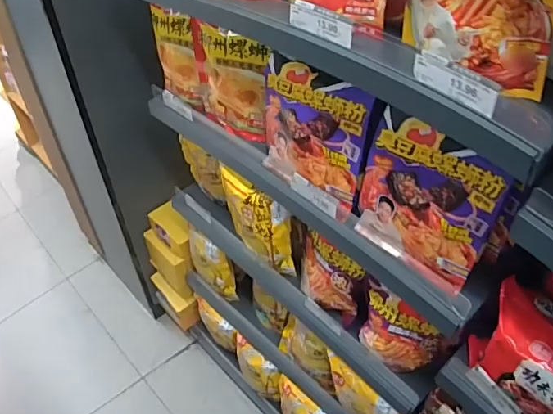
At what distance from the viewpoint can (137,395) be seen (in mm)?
1634

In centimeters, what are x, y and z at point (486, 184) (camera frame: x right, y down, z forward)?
(26.4, -3.5, 59.2)

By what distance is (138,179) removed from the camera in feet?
4.67

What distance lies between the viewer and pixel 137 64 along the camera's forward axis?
1.22 metres

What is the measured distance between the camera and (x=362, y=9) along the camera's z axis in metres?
0.59

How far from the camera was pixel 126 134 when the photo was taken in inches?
51.33

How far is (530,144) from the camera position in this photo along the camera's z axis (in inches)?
18.12

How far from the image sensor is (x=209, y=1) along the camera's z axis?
744 millimetres

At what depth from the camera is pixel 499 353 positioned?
663 mm

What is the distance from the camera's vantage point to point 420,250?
0.71 metres
